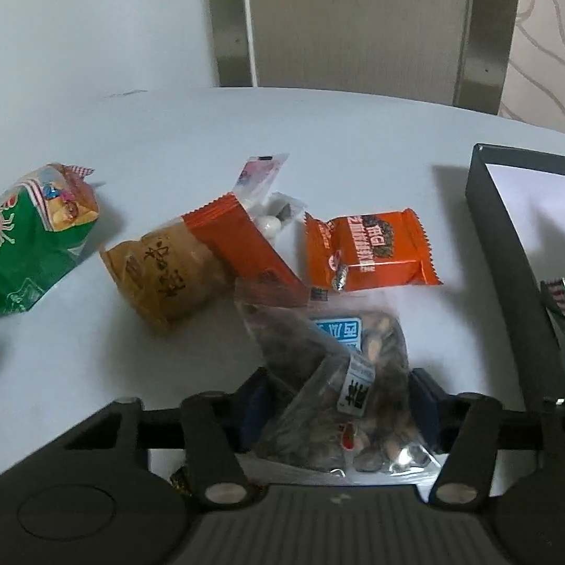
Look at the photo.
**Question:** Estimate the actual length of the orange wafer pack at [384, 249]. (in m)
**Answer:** Roughly 0.064 m.

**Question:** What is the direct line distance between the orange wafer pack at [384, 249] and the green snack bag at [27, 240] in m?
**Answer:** Roughly 0.199 m.

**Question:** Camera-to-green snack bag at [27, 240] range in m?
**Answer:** Roughly 0.164 m.

